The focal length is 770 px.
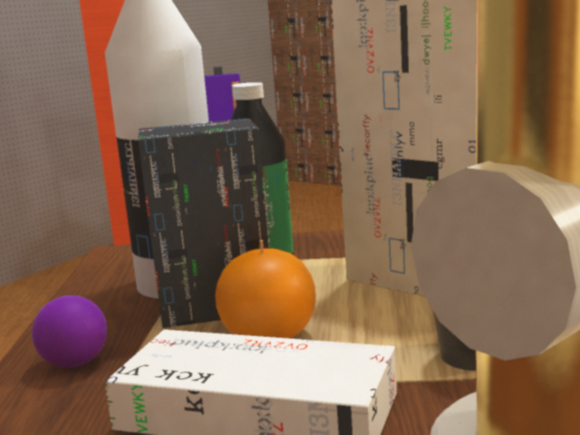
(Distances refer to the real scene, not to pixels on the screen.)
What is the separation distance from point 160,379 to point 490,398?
0.720 feet

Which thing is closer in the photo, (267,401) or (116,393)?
(267,401)

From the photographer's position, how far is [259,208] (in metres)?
0.661

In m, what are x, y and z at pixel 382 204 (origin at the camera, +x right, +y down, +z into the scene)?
(0.085, -0.012, 0.701)

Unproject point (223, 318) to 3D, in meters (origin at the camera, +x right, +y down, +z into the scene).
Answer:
(-0.053, 0.080, 0.610)

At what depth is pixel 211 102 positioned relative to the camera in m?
2.923

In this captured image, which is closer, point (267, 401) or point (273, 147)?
point (267, 401)

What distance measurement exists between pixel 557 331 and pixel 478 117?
0.349ft

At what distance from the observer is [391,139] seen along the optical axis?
67.7 cm

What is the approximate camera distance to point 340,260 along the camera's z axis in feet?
2.662

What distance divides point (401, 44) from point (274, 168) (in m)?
0.184

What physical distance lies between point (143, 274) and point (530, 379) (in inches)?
18.07

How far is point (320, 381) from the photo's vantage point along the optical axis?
0.482 m

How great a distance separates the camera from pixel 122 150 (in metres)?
0.719

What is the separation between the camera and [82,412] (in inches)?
21.51

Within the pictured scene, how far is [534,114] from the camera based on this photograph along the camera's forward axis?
1.091 ft

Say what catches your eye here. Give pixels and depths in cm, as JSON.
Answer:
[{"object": "box", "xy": [200, 209], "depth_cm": 65.2}, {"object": "ball", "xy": [69, 332], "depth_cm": 58.8}]
